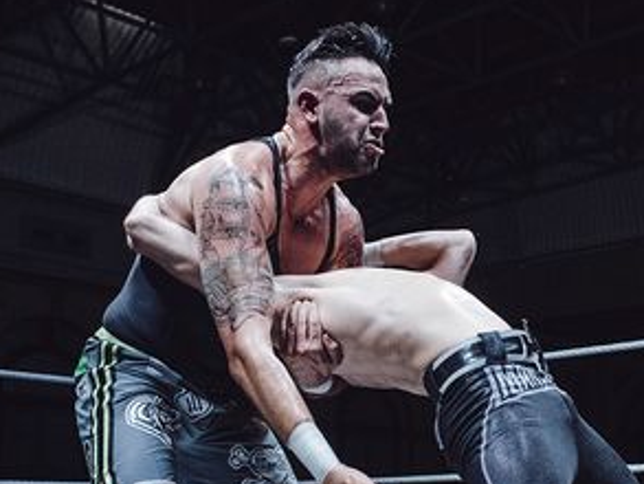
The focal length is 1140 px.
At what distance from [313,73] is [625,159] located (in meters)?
10.9

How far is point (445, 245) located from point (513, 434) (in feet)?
2.33

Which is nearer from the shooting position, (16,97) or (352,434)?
(16,97)

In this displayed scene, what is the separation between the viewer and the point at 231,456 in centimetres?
215

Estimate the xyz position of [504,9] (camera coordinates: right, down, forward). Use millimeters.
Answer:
(1549, -1963, 9616)

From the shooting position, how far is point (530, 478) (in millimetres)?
1527

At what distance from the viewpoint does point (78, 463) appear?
1208 cm

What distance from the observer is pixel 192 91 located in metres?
11.1

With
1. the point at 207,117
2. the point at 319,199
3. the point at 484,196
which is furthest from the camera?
the point at 484,196

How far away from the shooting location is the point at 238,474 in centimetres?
213

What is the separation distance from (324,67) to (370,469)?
12.7 meters

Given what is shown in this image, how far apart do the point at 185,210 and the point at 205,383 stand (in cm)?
33

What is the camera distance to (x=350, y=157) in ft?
6.40

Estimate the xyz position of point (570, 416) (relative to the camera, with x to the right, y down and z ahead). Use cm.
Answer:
(37, 26, 166)

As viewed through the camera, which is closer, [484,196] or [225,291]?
[225,291]

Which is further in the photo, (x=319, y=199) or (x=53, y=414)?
(x=53, y=414)

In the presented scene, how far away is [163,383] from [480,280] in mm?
12221

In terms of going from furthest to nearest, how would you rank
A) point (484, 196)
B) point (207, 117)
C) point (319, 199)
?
point (484, 196)
point (207, 117)
point (319, 199)

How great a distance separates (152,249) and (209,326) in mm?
185

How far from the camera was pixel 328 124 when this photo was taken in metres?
1.95

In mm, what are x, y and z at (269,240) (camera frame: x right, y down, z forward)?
(-90, -1, 2010)

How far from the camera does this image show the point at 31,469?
11.8 meters

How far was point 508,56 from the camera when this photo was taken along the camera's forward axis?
11401 mm
